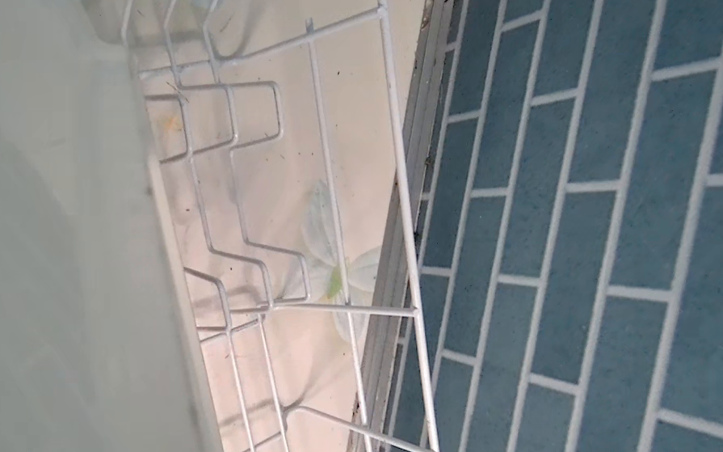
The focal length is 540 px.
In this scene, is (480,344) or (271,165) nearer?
(271,165)

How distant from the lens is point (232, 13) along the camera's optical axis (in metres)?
0.356

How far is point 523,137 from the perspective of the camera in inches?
18.37

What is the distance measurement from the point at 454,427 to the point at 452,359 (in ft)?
0.169

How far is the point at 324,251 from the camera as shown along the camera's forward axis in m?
0.408

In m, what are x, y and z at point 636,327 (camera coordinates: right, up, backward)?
(0.162, -0.061, -0.373)

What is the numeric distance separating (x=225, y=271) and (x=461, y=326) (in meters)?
0.211

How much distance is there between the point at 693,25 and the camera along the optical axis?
1.301 ft

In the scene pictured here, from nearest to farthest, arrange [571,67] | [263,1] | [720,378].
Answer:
1. [720,378]
2. [263,1]
3. [571,67]

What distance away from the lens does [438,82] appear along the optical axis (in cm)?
54.1

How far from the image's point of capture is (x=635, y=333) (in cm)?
37.3

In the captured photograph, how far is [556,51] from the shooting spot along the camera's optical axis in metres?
0.465

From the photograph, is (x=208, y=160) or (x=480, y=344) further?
(x=480, y=344)

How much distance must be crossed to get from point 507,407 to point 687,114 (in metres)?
0.206

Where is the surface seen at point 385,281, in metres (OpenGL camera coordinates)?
(0.017, -0.046, -0.472)

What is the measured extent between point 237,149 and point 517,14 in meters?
0.266

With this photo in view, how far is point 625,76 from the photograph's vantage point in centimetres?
42.0

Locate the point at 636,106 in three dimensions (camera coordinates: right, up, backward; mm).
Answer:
(167, 67, -409)

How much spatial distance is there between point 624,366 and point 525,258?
100 mm

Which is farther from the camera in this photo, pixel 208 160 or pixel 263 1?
pixel 263 1

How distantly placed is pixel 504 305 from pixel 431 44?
0.208 metres

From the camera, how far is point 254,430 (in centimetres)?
37.1

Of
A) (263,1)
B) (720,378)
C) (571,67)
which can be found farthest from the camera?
(571,67)
